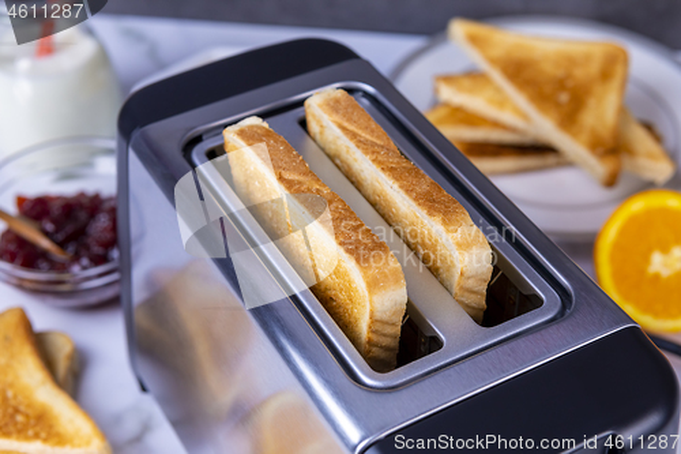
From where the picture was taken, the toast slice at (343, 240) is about 36 cm away.
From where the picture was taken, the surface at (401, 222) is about 39 cm away.
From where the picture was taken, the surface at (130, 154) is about 43 cm away.
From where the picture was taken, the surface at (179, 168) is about 40 cm away.
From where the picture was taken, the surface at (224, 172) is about 41 cm away.
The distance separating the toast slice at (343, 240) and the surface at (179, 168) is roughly 8 cm.
